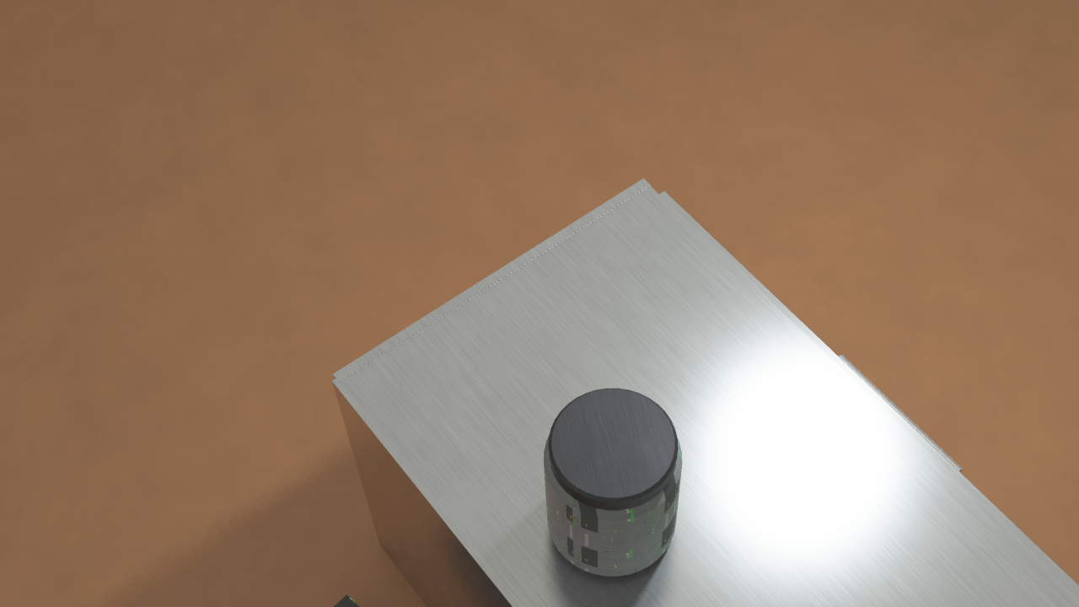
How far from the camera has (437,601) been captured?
119.5 cm

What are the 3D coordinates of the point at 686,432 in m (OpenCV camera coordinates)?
(0.104, 0.091, 1.023)

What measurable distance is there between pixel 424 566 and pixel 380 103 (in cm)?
61.0

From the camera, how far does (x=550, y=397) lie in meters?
1.042

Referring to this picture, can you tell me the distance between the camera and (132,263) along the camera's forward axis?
1.472 metres

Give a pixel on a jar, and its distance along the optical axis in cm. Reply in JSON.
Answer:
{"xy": [612, 481], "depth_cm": 88.0}

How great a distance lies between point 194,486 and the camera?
1.328 m

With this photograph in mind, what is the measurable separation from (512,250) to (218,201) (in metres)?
0.316

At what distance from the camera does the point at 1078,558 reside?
1.260m

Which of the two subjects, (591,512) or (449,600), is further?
(449,600)

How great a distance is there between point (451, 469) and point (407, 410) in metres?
0.058

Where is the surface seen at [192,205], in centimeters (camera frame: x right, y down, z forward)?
(-36.1, -10.2, 151.2)

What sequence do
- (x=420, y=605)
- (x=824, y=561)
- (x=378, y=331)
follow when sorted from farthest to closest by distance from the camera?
(x=378, y=331) → (x=420, y=605) → (x=824, y=561)

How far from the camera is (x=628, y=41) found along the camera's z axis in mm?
1623

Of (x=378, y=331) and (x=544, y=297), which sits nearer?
(x=544, y=297)

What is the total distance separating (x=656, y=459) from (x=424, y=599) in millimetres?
427

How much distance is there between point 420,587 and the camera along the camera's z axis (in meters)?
1.228

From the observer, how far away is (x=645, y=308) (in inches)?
42.63
